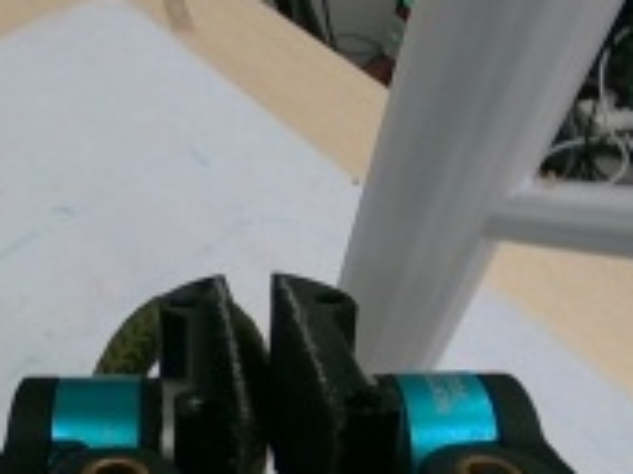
When you look at this picture and think about how far things are from the camera, which would you say is nearer, pixel (53, 101) or pixel (53, 338)?
=> Pixel (53, 338).
Depth to pixel (457, 216), please. (in mm) A rough figure will do.
=> 106 mm.
How far off is pixel (457, 261) from pixel (323, 12) (mm)? A rough figure will do.
=> 1557 mm.
depth check: pixel (335, 446) vs pixel (323, 12), which is farther
=> Pixel (323, 12).
How far away does pixel (260, 257) sit from the point where this was shot (mm)? A rough figure will do.
=> 343 mm.
